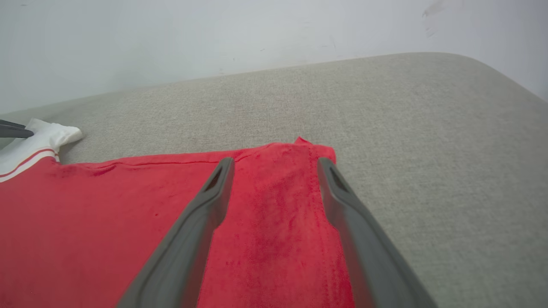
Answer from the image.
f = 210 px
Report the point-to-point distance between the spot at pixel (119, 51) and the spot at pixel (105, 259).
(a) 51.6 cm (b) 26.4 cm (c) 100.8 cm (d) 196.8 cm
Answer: a
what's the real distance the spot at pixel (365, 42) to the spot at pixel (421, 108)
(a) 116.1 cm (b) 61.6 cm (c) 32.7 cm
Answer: c
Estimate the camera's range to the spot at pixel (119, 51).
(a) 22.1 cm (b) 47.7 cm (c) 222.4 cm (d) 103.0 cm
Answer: b
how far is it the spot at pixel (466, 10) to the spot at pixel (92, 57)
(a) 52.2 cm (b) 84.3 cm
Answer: b
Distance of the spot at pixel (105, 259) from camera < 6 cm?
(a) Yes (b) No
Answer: b
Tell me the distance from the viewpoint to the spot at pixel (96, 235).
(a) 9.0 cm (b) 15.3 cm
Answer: b
